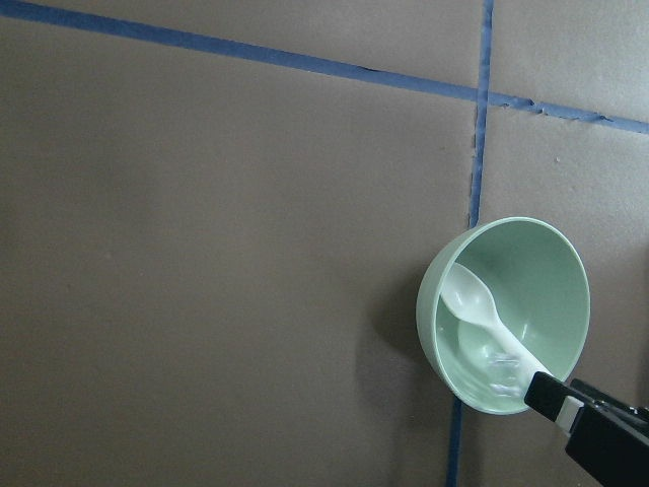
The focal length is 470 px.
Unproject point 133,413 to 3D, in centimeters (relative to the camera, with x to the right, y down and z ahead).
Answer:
(-11.8, 10.3, 29.0)

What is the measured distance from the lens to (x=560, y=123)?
1.286ft

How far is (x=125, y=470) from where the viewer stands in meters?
0.29

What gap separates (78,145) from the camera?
27.3cm

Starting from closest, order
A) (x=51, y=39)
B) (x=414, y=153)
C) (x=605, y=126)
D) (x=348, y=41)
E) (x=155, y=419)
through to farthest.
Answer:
1. (x=51, y=39)
2. (x=155, y=419)
3. (x=348, y=41)
4. (x=414, y=153)
5. (x=605, y=126)

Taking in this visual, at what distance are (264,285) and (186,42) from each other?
0.16m

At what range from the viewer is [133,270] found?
28.6cm

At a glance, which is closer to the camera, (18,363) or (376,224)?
(18,363)

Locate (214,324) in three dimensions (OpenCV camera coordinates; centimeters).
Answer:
(-7.1, 5.0, 30.4)

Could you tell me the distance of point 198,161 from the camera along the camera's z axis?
11.64 inches

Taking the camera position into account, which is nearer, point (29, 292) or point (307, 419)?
point (29, 292)

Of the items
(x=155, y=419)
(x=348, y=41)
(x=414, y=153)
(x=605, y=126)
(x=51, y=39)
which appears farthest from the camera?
(x=605, y=126)

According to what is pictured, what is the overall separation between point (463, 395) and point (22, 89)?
1.058 feet

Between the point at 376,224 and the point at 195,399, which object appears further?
the point at 376,224

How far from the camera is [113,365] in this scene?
28.5 cm

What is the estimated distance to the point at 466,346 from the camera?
357mm

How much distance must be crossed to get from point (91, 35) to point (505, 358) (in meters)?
0.34

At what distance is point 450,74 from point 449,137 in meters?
0.05

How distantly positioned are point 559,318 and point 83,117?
349 mm

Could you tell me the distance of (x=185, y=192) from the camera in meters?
0.29

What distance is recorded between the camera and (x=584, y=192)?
40.5cm

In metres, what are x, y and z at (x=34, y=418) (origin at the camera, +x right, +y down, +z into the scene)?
(-0.168, 0.100, 0.272)

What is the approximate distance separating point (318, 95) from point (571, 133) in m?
0.23
